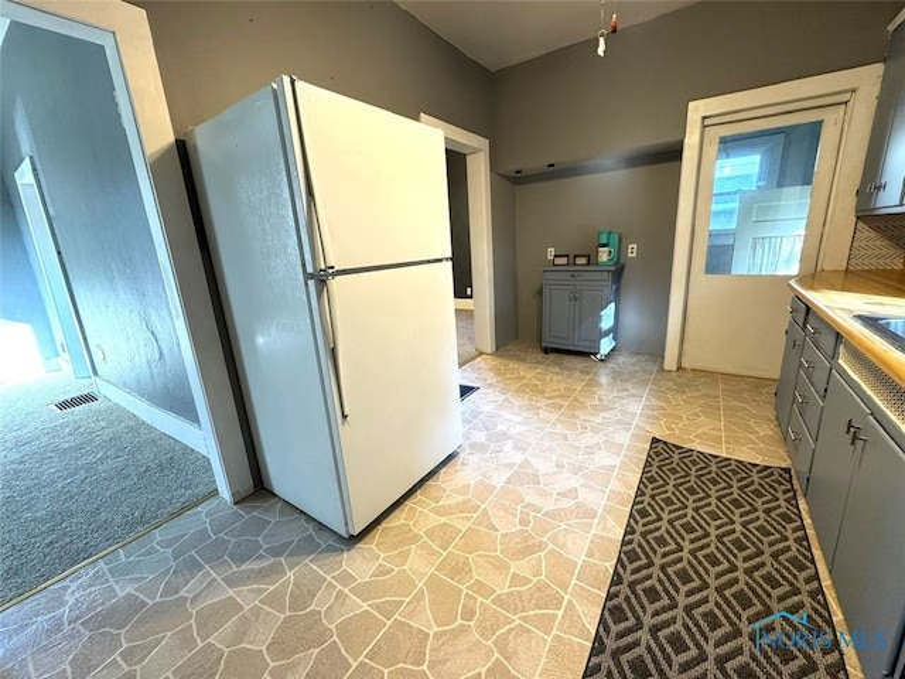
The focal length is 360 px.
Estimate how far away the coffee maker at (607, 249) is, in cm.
354.1
